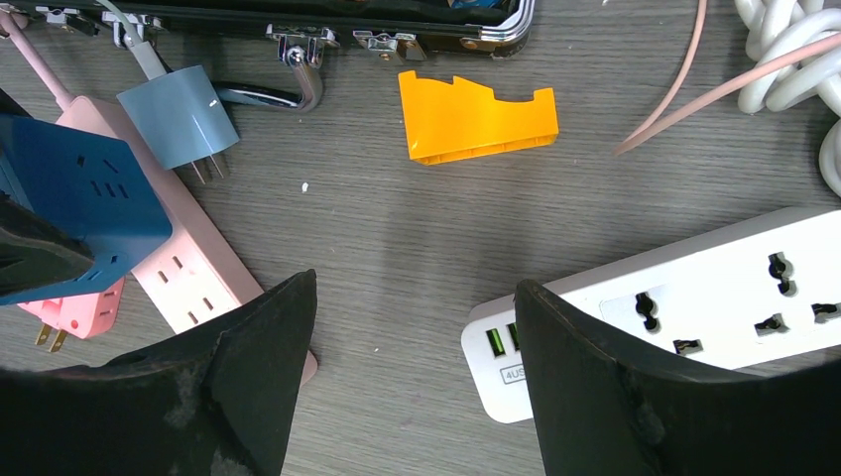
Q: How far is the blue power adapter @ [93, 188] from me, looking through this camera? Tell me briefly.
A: About 7.1in from the camera.
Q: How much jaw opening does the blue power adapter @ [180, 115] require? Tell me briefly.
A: 1.7in wide.
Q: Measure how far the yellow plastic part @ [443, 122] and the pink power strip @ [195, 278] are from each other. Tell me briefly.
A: roughly 6.0in
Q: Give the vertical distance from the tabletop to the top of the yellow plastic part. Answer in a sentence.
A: Its top is 1.2in up.
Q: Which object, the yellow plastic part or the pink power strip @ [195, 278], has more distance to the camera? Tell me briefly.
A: the pink power strip
